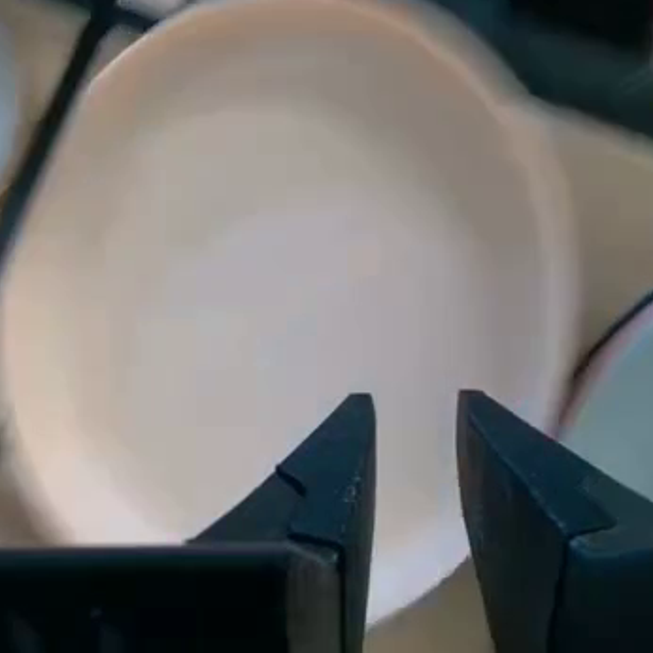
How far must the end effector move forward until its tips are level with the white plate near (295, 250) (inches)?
4.2
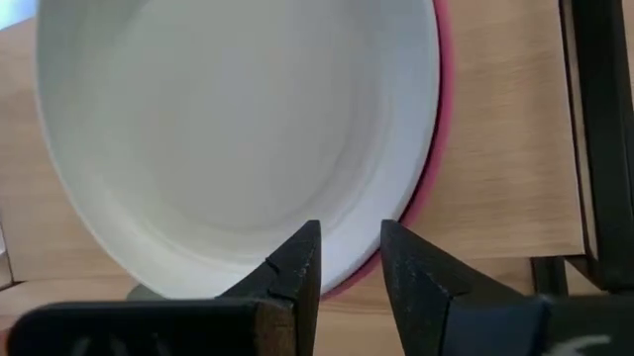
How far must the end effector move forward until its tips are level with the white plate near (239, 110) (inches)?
3.2
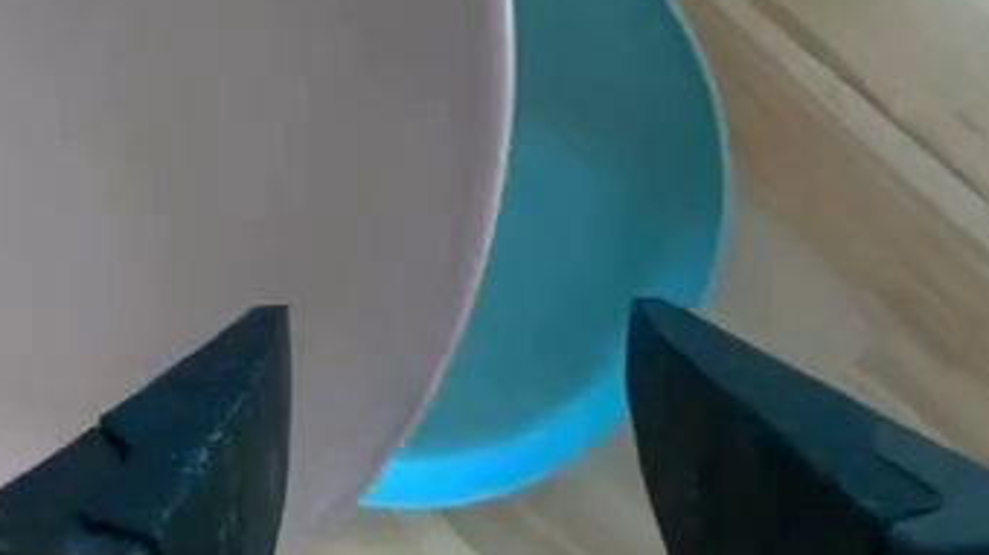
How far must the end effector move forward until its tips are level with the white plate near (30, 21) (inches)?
2.7
